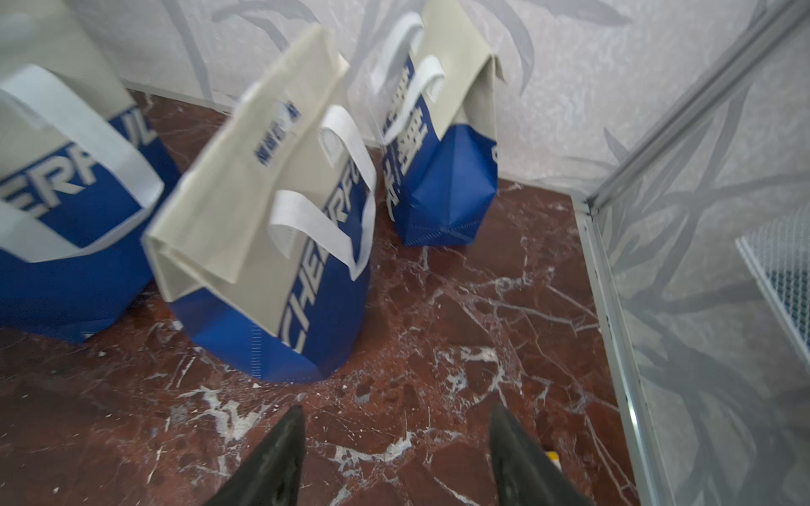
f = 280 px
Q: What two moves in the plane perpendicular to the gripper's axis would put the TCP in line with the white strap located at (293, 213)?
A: left 0.064 m, up 0.031 m
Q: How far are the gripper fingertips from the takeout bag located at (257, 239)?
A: 0.117 m
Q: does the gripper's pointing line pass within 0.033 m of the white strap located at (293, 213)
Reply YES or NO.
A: NO
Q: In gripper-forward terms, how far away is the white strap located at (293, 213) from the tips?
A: 0.104 m
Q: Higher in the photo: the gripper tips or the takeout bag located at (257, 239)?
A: the takeout bag located at (257, 239)
